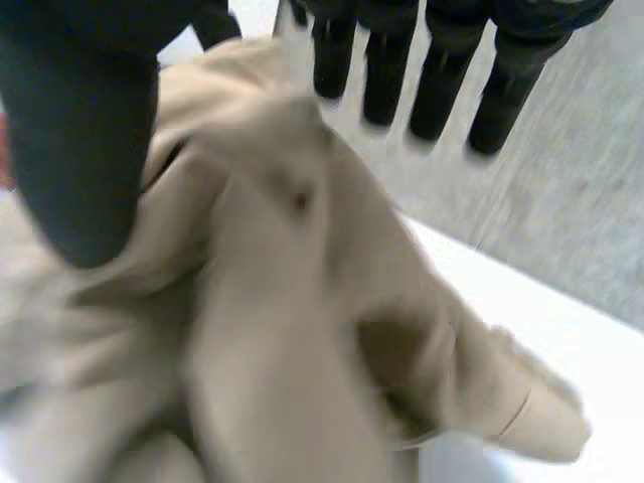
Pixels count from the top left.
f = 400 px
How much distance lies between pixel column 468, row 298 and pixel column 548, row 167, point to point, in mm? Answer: Approx. 252 mm.
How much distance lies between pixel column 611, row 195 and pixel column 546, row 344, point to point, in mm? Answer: Approx. 250 mm.
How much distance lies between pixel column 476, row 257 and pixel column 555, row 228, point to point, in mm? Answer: Approx. 117 mm.
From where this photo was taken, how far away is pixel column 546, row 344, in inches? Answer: Approx. 16.4 in.
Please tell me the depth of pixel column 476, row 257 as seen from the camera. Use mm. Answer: Approx. 624 mm.
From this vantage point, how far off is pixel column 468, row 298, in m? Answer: Approx. 0.470 m.
